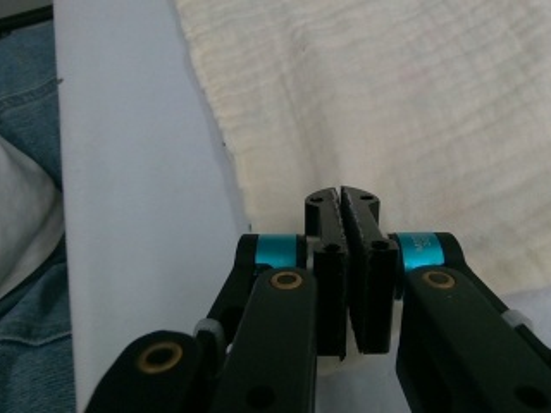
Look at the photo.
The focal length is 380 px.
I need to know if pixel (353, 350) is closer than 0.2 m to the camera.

Yes.

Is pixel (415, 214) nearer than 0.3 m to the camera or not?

Yes.

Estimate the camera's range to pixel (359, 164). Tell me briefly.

About 0.122 m from the camera.

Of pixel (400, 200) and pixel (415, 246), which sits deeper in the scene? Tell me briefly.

Pixel (400, 200) is further away.

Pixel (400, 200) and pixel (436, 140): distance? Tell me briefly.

Close to 0.026 m.

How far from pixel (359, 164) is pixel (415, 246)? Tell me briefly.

I'd say 0.050 m.

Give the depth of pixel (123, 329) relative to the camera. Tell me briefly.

0.113 m or so.

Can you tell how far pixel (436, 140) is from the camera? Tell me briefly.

That's 0.121 m.

